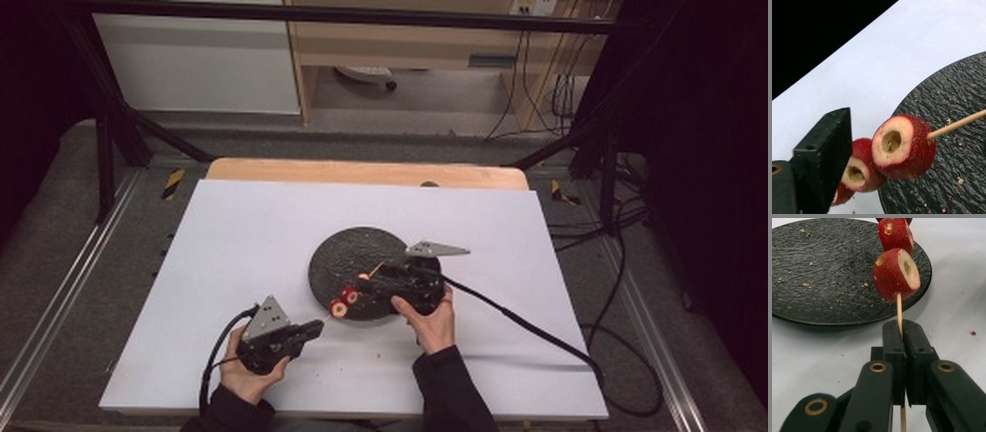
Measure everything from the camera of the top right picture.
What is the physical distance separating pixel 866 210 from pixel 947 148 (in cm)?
9.2

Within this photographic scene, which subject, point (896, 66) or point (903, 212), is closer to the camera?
point (903, 212)

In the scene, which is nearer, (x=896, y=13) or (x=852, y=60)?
(x=852, y=60)

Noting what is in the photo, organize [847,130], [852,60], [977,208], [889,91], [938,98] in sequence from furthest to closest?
[852,60]
[889,91]
[938,98]
[977,208]
[847,130]

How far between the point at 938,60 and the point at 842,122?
24.2 cm

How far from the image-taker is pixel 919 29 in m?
0.385

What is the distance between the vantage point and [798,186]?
0.071 metres

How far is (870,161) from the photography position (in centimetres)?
11.3

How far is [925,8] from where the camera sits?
0.428 meters

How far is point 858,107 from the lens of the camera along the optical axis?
0.317 meters

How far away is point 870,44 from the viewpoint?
17.07 inches

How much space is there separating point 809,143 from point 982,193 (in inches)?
5.15

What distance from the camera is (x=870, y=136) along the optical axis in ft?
0.877

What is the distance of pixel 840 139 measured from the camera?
0.088 m

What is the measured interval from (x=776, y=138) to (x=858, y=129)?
154mm

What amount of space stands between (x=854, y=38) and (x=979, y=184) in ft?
1.334

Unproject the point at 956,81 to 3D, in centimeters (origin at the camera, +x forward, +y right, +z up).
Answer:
(23.1, 8.0, 2.6)

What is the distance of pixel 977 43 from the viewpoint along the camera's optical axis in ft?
0.938

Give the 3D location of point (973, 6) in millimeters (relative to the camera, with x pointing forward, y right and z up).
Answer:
(351, 150, 159)

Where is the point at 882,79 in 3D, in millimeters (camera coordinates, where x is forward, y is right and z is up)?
(337, 5, 40)

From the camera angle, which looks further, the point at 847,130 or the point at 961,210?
the point at 961,210

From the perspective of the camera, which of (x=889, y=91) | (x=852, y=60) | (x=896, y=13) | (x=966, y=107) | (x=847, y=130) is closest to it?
(x=847, y=130)

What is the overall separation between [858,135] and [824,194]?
8.15 inches
